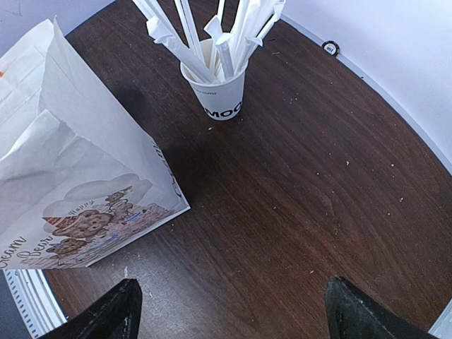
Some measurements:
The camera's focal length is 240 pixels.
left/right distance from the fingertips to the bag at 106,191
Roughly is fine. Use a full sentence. With respect to the gripper tips, the lateral displacement of the bag at 106,191 is 0.10m to the left.
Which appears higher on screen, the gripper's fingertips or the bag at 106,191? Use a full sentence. The bag at 106,191 is higher in the photo.
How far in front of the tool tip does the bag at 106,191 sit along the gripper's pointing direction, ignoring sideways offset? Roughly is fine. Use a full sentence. Only counting the approach direction, the bag at 106,191 is forward of the fingertip plane by 0.09m.
